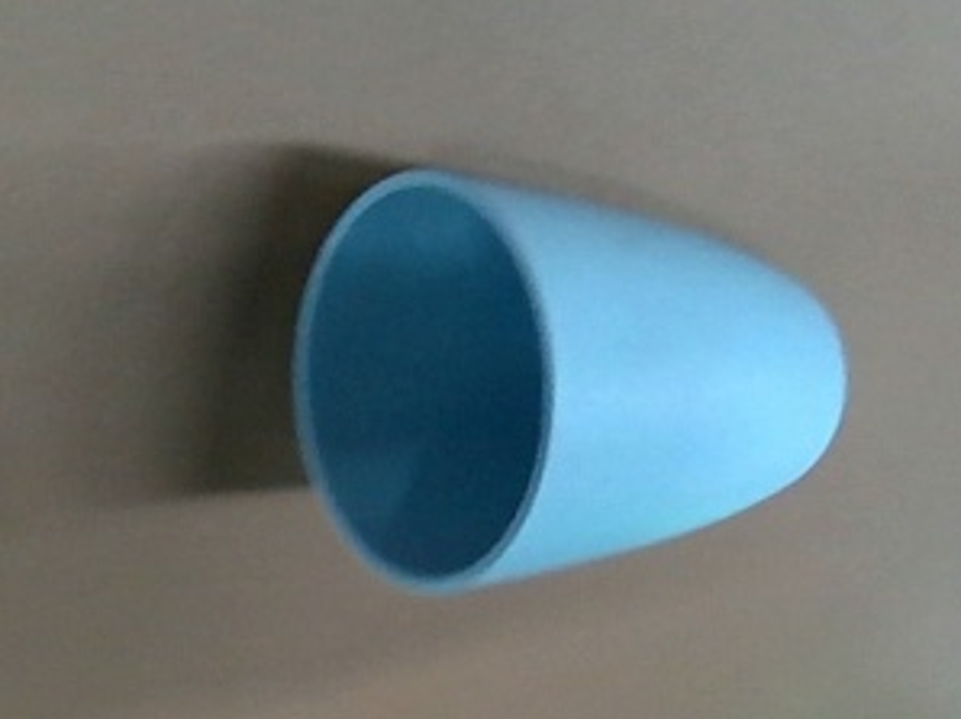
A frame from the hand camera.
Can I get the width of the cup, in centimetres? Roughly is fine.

7 centimeters

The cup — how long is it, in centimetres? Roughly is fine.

12 centimeters

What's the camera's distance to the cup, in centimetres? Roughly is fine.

21 centimeters

